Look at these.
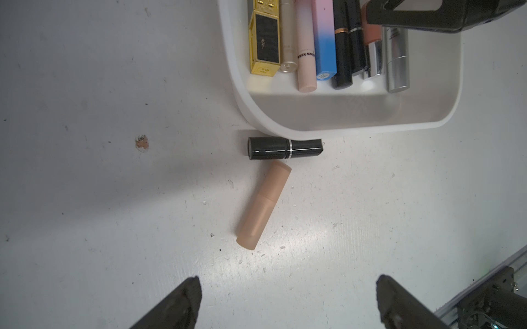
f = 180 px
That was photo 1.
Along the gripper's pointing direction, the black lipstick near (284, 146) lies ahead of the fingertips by 112 mm.
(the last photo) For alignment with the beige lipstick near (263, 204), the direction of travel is left.
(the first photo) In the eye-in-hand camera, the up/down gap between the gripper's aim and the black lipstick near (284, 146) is 30 mm up.
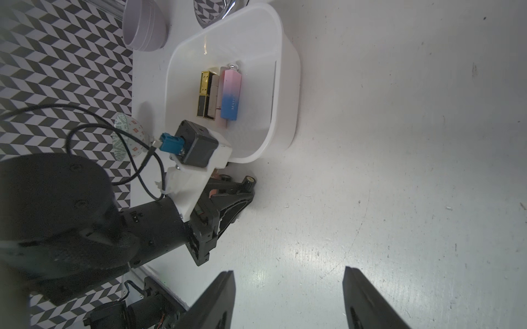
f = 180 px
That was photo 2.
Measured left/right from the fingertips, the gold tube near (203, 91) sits 131 mm left.
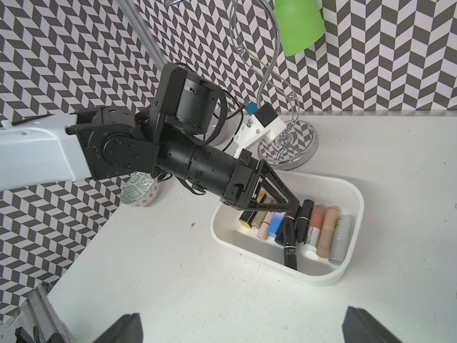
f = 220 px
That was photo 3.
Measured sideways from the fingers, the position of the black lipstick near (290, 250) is 100 mm right.
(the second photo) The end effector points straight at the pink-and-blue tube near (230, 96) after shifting 75 mm left and 57 mm up.
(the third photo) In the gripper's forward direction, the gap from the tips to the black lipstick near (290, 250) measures 233 mm.
